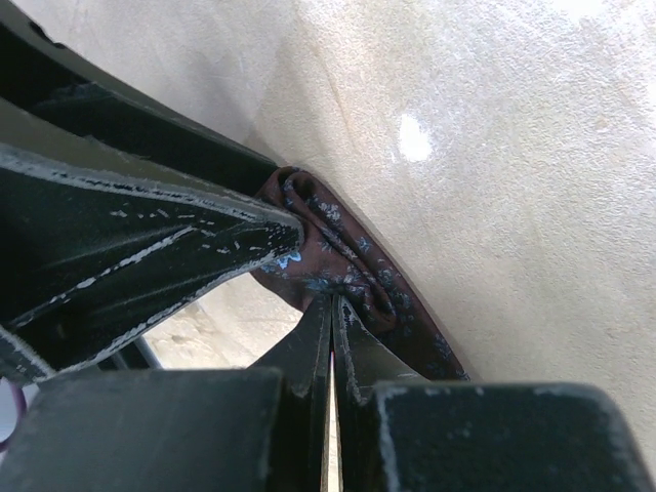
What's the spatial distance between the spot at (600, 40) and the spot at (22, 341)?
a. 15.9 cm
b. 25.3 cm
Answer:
a
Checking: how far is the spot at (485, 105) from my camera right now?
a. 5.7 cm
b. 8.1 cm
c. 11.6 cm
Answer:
c
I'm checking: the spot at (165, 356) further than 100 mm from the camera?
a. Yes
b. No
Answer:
a
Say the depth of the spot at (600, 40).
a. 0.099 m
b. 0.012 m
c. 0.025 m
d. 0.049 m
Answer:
a
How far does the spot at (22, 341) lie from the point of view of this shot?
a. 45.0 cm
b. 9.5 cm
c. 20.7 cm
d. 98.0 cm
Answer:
b
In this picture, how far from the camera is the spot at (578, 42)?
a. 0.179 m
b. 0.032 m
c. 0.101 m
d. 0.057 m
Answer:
c
